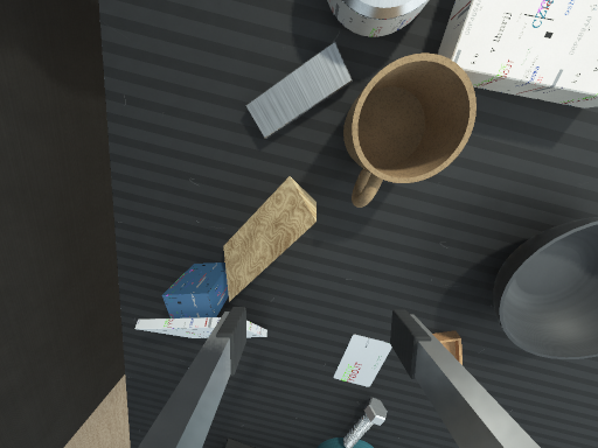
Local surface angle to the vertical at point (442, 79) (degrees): 0
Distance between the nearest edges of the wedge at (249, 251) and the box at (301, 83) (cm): 4.0
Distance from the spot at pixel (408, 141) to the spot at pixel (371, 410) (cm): 34.8
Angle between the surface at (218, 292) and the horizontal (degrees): 90
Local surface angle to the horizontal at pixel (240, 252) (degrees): 58
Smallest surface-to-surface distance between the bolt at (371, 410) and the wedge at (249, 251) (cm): 26.1
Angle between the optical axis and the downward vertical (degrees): 21
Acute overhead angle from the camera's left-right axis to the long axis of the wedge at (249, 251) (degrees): 46
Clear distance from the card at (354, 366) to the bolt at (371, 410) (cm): 2.1
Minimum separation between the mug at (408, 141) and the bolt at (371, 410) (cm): 29.7
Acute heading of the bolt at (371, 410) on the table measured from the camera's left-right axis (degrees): 68
